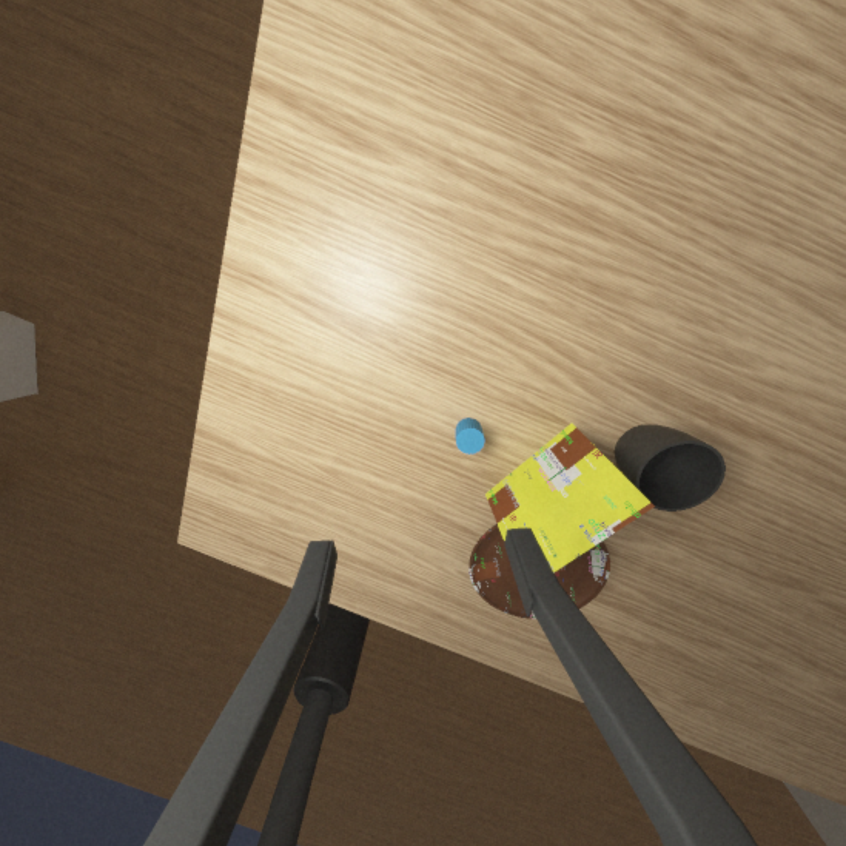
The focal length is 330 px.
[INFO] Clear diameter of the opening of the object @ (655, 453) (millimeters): 63 millimeters
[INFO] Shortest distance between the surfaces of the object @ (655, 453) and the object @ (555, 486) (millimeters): 15 millimeters
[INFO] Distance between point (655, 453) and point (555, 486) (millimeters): 83 millimeters
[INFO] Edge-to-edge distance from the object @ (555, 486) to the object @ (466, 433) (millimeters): 54 millimeters
